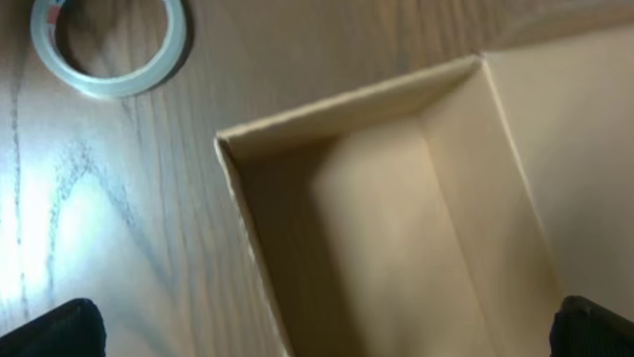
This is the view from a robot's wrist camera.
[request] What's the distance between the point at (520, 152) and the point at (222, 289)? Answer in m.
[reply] Straight line: 0.198 metres.
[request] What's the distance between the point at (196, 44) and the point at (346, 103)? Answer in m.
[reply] Straight line: 0.131 metres.
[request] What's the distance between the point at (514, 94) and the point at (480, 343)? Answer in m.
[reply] Straight line: 0.176 metres.
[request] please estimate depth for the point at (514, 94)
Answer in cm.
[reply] It's roughly 23.3 centimetres from the lens.
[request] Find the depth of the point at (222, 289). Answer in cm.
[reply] I'd estimate 30.3 centimetres.
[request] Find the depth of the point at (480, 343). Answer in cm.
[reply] It's roughly 31.7 centimetres from the lens.
